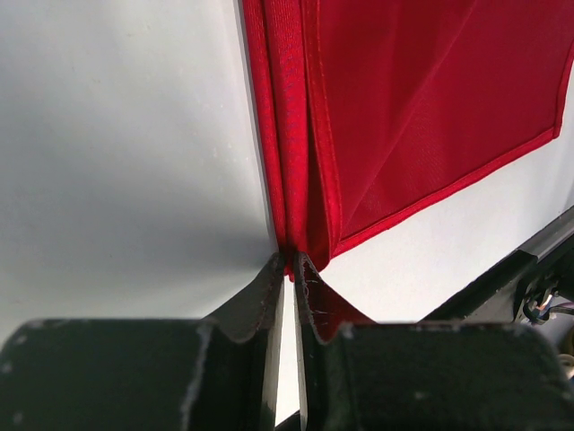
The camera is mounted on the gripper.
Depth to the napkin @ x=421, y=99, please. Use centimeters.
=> 16.1
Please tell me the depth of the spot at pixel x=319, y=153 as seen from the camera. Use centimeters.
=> 13.5
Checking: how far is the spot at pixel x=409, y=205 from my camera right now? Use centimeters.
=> 18.8
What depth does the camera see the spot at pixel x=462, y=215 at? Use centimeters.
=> 23.9
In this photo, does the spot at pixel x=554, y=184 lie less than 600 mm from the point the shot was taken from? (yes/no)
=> Yes
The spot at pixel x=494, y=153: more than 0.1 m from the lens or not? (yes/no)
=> Yes
